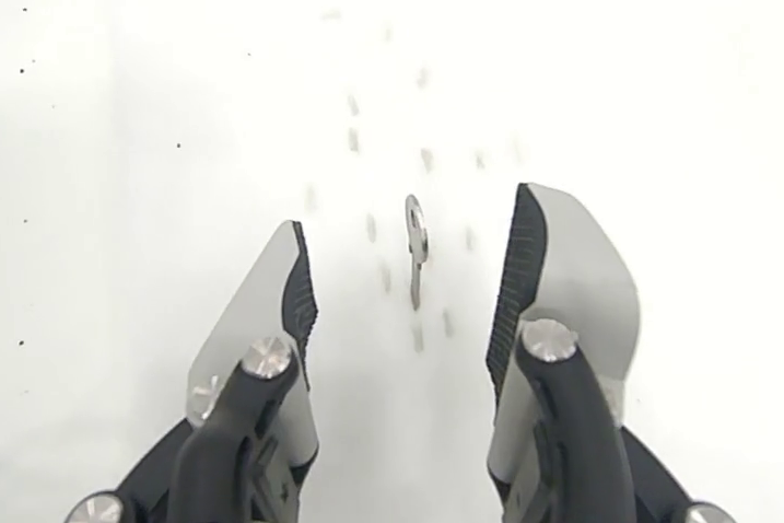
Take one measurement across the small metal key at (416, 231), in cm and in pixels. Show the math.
Physical size ≈ 3.0 cm
Edges: (414, 195), (420, 288)
Size in pixels = √((420 - 414)² + (288 - 195)²) = 93 px
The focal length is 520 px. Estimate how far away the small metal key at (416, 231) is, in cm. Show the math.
Distance = focal length · physical size / size in pixels = 520 · 3.0 / 93 = 16.8 cm
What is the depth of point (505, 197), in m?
0.173
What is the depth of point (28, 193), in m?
0.168
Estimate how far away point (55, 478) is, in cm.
14.5
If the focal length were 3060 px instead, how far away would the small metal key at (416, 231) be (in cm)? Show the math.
Distance = focal length · physical size / size in pixels = 3060 · 3.0 / 93 = 98.7 cm
